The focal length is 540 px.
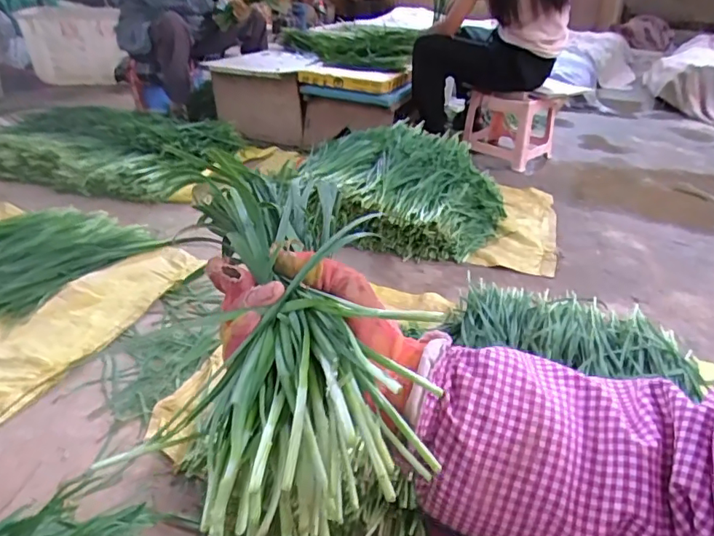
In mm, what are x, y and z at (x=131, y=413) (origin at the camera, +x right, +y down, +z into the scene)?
(-355, 230, 871)

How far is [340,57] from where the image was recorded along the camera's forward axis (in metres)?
1.89

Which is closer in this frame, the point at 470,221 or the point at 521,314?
the point at 521,314

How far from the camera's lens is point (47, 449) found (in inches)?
32.43

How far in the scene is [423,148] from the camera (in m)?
1.53

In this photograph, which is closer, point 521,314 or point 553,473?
point 553,473

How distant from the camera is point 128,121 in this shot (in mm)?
1723

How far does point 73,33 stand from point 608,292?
248.1cm

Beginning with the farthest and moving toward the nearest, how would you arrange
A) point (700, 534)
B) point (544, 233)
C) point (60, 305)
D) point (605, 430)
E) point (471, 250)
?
point (544, 233)
point (471, 250)
point (60, 305)
point (605, 430)
point (700, 534)

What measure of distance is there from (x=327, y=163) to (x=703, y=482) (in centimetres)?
120.6

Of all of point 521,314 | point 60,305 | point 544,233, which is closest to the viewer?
point 521,314

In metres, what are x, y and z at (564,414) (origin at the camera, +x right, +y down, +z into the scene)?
(0.124, 0.087, 0.312)

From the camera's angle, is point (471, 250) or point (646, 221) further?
point (646, 221)

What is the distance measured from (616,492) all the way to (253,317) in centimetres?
22.4

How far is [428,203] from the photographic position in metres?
1.32

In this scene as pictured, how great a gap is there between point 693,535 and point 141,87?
2.27 m

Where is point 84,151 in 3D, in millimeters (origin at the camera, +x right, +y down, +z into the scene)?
(-787, -338, 1605)

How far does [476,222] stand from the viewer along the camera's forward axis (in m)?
1.41

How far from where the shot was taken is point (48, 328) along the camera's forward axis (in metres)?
1.04

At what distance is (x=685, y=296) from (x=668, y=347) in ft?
1.23

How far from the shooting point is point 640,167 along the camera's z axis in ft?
6.83

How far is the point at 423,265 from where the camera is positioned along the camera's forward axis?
1.29 meters

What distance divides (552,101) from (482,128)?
0.34 meters
